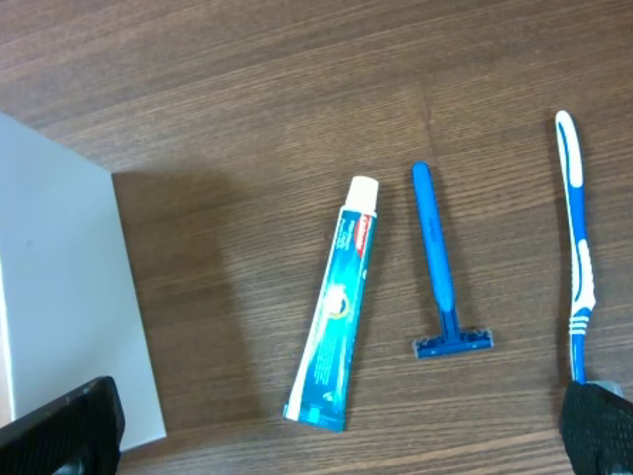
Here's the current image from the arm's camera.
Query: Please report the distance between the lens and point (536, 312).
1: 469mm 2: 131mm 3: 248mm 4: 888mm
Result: 3
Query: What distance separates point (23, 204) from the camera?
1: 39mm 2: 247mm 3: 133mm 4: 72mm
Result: 2
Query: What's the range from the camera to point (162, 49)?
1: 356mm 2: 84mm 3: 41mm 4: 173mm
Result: 1
